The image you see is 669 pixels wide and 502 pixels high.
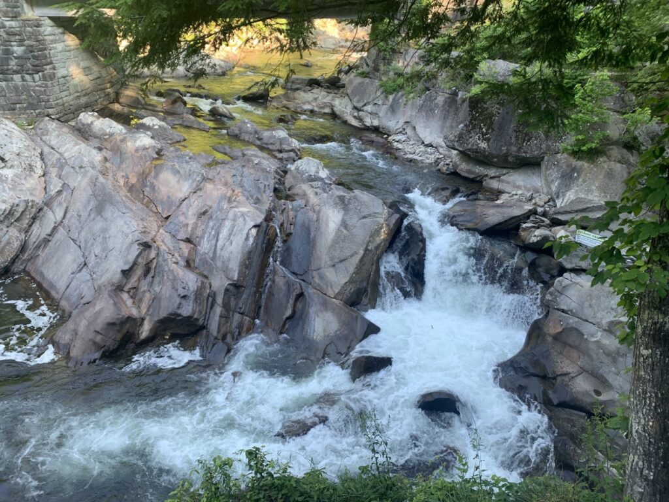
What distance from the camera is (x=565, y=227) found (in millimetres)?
11875

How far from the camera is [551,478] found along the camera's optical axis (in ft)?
18.3

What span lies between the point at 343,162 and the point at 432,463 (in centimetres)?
1017

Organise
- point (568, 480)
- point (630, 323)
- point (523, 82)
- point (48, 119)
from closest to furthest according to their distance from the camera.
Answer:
point (630, 323), point (523, 82), point (568, 480), point (48, 119)

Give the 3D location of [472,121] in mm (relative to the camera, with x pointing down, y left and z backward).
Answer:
(-3643, -3883, -15078)

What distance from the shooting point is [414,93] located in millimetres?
16969

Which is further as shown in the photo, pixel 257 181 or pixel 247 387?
pixel 257 181

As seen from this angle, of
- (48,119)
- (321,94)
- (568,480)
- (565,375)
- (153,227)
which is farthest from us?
(321,94)

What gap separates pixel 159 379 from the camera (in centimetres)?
907

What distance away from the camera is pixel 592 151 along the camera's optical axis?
12766 mm

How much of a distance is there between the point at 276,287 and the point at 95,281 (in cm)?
341

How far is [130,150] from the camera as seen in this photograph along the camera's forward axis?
484 inches

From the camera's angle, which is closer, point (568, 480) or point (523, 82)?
point (523, 82)

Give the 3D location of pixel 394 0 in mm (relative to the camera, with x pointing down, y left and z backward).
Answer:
(-2802, -670, -5988)

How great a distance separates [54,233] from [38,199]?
0.96 m

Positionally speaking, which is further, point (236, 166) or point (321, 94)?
point (321, 94)

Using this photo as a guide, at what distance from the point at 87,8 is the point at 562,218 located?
10174 mm

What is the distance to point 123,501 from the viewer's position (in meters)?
6.88

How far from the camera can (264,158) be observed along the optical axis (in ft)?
44.8

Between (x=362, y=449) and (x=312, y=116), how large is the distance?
15297 millimetres

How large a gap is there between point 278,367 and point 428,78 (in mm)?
5501

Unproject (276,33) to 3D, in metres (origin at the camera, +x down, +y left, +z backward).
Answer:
(-2.84, 0.75, -6.96)

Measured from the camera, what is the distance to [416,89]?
16.8 m
